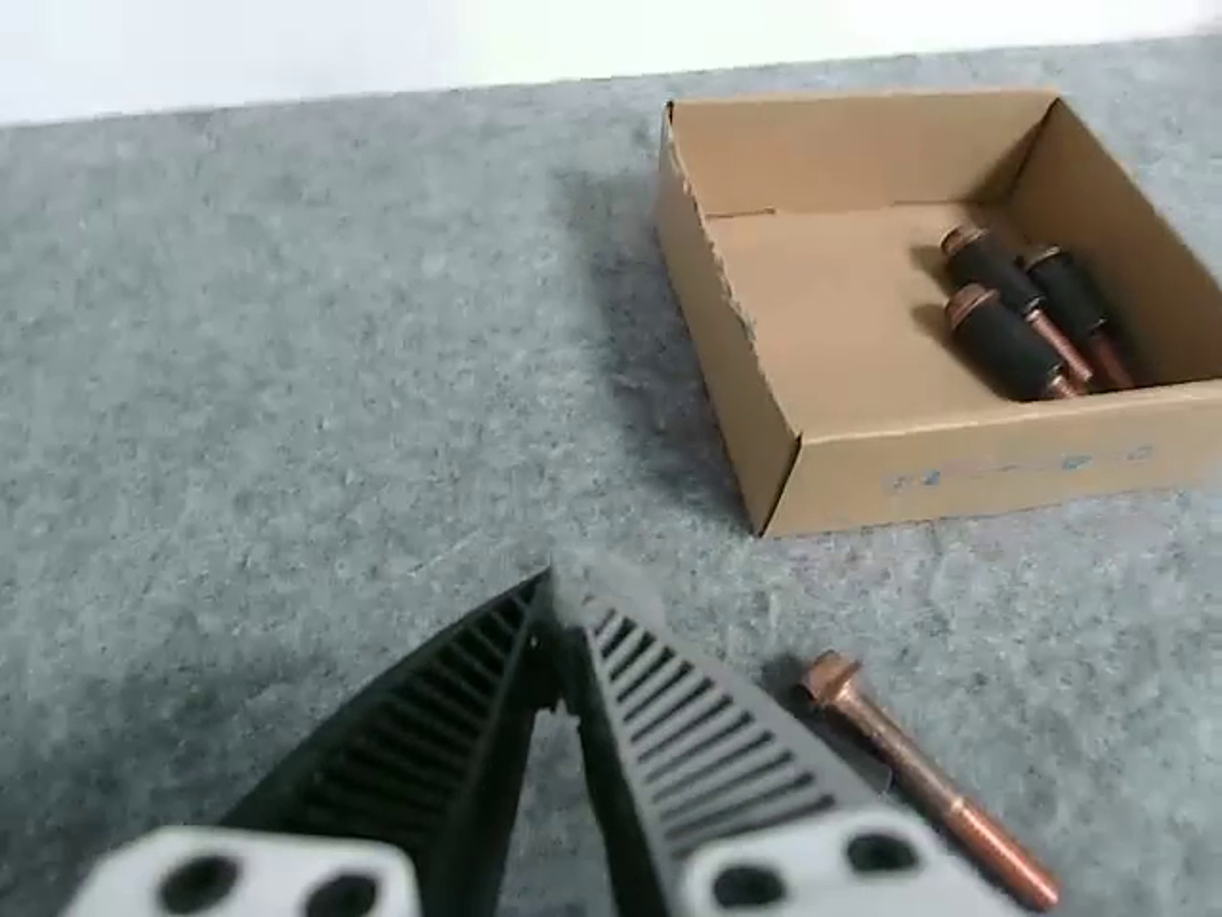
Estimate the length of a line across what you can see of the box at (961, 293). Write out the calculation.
Actual span ≈ 16.2 cm
Endpoints: (688, 322), (1205, 269)
Apparent span = √((1205 − 688)² + (322 − 269)²) = 520 px
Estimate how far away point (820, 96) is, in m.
0.304
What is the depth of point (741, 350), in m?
0.239
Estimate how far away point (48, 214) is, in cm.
32.2
